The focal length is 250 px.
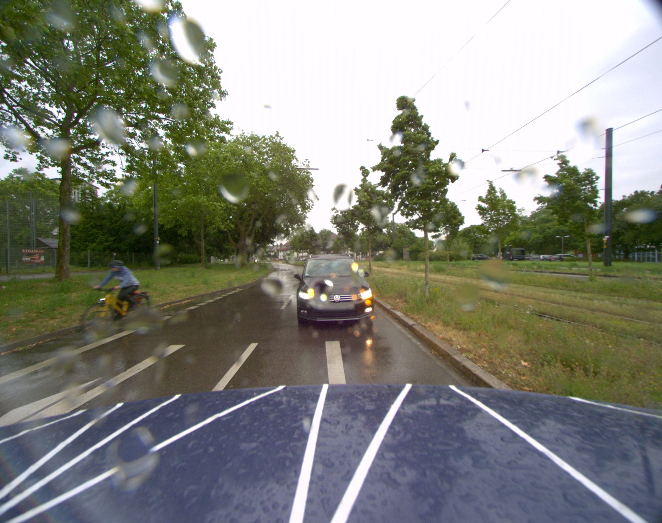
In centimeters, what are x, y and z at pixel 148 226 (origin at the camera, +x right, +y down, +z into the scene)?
(-1881, -357, 2482)

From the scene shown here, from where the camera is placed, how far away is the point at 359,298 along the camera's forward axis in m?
5.26

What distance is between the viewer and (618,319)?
19.7ft

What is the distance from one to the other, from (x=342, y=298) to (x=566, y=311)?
268 inches

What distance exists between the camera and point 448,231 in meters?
22.6

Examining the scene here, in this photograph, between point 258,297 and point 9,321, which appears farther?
point 258,297

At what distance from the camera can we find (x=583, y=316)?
628 centimetres

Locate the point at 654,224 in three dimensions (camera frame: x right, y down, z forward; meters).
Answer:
(37.08, -4.19, 29.10)

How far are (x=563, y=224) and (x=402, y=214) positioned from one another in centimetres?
1129

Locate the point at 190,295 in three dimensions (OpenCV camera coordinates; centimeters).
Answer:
(-610, 147, 1052)

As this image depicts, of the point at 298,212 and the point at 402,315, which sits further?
the point at 298,212

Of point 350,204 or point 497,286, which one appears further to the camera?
point 350,204

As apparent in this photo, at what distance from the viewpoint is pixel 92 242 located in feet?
65.0

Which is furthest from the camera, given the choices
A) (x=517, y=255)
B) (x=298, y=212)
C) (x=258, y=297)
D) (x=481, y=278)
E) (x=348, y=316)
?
(x=517, y=255)

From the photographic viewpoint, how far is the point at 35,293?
8.32 metres

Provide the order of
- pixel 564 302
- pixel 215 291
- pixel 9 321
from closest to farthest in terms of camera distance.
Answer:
pixel 9 321 → pixel 564 302 → pixel 215 291

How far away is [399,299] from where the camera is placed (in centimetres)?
805

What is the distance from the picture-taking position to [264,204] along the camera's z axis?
26016mm

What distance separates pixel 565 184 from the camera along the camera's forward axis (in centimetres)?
1167

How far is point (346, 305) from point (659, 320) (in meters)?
7.22

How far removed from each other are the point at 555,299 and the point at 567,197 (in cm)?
671

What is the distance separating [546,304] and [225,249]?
51.7 meters

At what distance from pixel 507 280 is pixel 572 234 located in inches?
140
